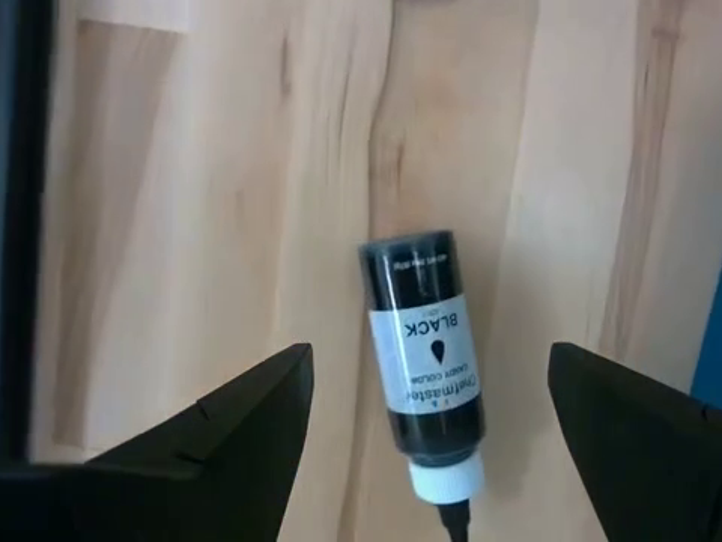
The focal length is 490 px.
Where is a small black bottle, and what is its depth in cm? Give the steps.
Pixel: (427, 362)
Edge pixels: (383, 398), (478, 380)
Span in the image = √((478 - 383)² + (398 - 380)²) = 97 px
Physical span ≈ 3.4 cm
Depth = focal length × physical span / span in the image = 490 × 3.4 / 97 = 17.2 cm
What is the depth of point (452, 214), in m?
0.192
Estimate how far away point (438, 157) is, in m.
0.190
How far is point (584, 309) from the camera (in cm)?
19.5
